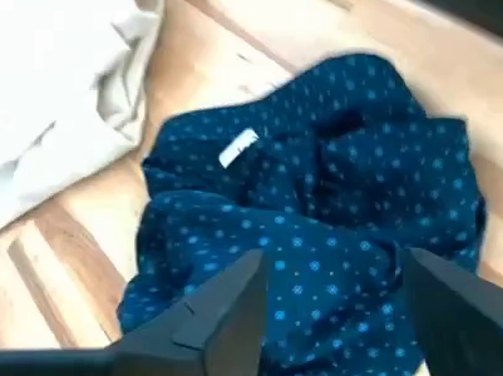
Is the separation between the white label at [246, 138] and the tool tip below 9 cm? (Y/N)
N.
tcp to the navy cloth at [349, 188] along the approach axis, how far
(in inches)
Approx. 5.6 in.
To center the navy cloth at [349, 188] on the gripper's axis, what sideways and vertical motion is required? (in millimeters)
19 mm right, 28 mm down.
